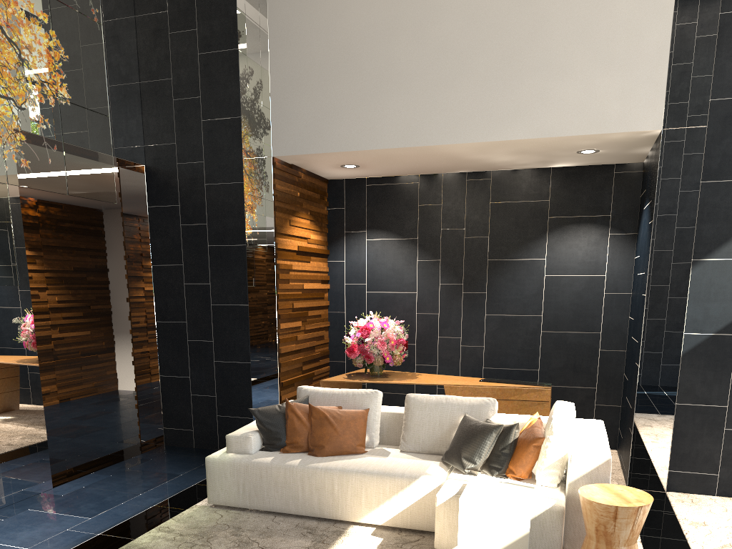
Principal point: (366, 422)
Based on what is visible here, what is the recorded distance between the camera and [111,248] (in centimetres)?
956

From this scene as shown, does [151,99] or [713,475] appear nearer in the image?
[713,475]

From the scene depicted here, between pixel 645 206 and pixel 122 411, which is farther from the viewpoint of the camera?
pixel 122 411

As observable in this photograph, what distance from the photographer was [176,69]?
224 inches

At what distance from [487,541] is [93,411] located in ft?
21.5

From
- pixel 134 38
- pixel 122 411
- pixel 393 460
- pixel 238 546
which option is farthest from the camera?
pixel 122 411

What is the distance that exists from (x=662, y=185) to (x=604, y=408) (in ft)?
7.76

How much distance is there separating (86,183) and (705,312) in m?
4.56

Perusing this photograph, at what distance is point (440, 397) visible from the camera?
4.66 meters

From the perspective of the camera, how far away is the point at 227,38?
5.47 meters

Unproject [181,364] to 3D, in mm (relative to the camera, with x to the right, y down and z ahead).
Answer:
(-1892, -598, 6312)

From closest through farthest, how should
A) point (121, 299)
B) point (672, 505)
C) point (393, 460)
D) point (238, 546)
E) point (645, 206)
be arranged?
1. point (238, 546)
2. point (393, 460)
3. point (672, 505)
4. point (645, 206)
5. point (121, 299)

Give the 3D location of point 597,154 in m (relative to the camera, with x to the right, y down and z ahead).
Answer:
(2.04, -2.37, 5.43)

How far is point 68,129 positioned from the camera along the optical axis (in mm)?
3905

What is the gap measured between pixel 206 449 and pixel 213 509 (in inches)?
73.4

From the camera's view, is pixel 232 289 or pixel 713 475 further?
pixel 232 289

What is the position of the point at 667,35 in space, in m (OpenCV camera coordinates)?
(2.18, -2.80, 4.45)

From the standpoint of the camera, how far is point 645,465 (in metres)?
5.10

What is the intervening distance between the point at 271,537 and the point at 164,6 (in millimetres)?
4920

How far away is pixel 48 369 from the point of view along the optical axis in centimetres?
869

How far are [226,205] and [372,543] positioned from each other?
359cm

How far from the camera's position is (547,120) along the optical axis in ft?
15.8

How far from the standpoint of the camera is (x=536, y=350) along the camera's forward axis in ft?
21.1
